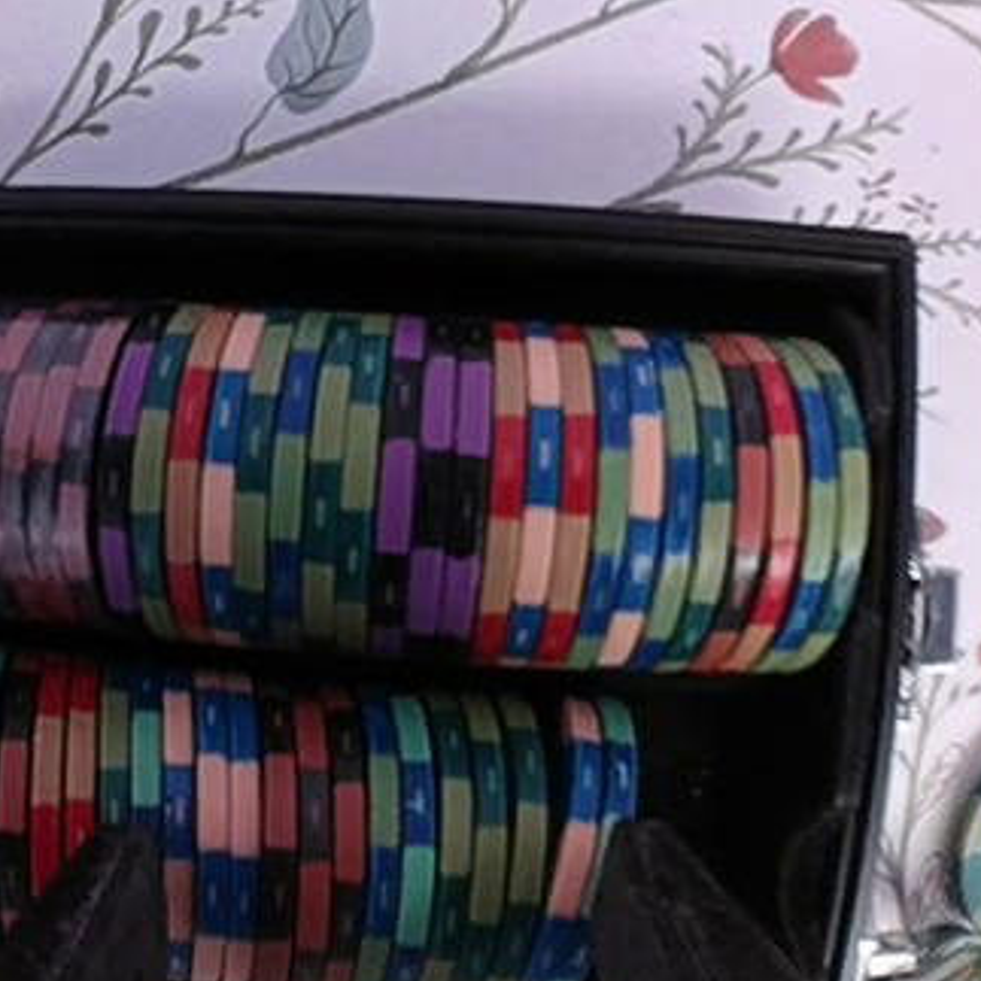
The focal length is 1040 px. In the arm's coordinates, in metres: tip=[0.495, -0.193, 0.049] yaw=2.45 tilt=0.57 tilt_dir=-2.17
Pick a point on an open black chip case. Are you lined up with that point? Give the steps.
Open black chip case: pixel (326, 217)
Going straight down, the gripper lands at: (381, 863)
Error right in the image ≈ -0.007 m
Error up in the image ≈ 0.068 m
Image right, in the arm's axes = (cos(yaw), sin(yaw)) = (cos(2.45), sin(2.45)) = (-0.770, 0.638)
Image up, in the arm's axes = (-sin(yaw), cos(yaw)) = (-0.638, -0.770)
Move = error right × image right + error up × image up = -0.007 × (-0.770, 0.638) + 0.068 × (-0.638, -0.770) = (-0.038, -0.057) m
Goal = tip + move = (0.495, -0.193) + (-0.038, -0.057) = (0.457, -0.250) m
Length of the move = √((-0.038)² + (-0.057)²) = 0.069 m
Lined up (within 0.02 m)? 0.069 ≥ 0.02, so no
